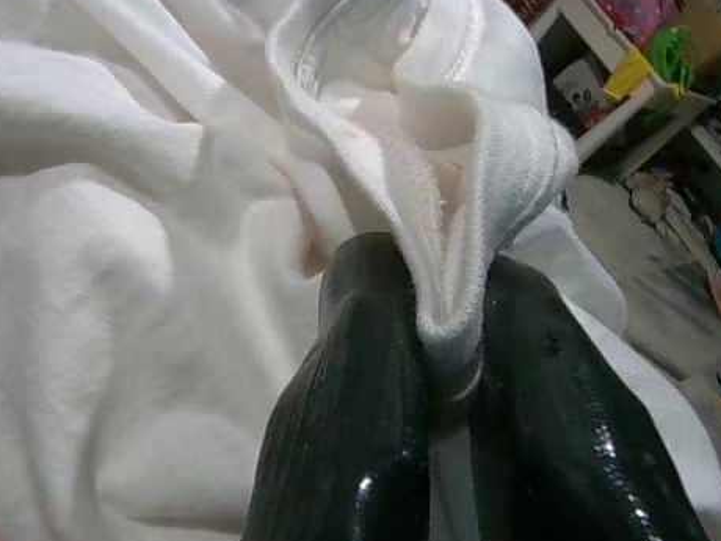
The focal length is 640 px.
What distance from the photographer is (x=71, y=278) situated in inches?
4.16

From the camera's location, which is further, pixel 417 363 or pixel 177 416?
pixel 177 416

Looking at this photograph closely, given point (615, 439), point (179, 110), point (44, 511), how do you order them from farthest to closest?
point (179, 110) → point (44, 511) → point (615, 439)

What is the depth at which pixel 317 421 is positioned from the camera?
0.063m

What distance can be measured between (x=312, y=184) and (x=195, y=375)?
0.037 m

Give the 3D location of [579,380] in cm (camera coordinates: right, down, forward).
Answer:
(2.2, 1.1, 6.5)

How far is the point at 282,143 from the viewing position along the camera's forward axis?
0.121 m

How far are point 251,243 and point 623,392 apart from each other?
7.1cm

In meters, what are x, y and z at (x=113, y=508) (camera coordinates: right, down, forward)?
(-0.037, 0.036, 0.099)

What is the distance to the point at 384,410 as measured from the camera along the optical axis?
62mm

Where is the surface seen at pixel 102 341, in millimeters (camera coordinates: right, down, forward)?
(-41, 11, 104)

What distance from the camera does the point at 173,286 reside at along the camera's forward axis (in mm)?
111

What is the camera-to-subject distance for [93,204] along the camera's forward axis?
11.3cm

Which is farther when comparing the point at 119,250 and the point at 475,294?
the point at 119,250

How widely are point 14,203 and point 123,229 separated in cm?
2.0

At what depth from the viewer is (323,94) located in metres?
0.122

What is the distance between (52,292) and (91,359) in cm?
1.3

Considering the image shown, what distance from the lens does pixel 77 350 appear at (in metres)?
0.103

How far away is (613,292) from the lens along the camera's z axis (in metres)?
0.143

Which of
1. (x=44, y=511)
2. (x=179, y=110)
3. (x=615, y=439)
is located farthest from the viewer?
(x=179, y=110)

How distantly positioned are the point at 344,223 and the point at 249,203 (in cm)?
2.6

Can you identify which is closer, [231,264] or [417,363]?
[417,363]

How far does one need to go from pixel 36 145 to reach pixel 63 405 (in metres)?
0.046
